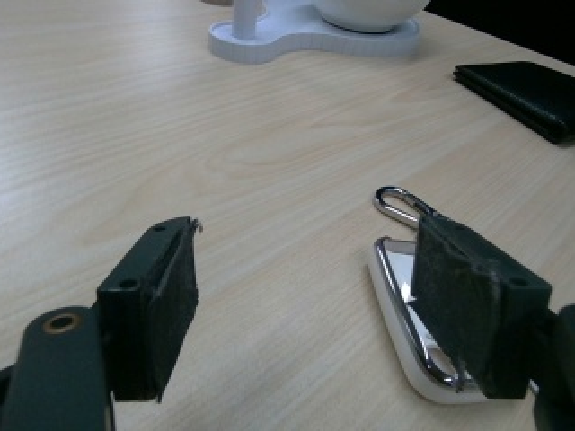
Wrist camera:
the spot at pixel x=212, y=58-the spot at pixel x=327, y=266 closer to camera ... the spot at pixel x=327, y=266
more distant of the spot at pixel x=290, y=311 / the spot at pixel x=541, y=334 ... the spot at pixel x=290, y=311
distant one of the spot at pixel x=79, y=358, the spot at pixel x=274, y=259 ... the spot at pixel x=274, y=259
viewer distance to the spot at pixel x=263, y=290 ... 6.2 inches
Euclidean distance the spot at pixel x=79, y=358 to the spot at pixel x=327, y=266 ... 4.9 inches
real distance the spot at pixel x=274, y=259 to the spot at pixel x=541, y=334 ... 4.4 inches
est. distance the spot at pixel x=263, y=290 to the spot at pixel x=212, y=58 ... 9.2 inches
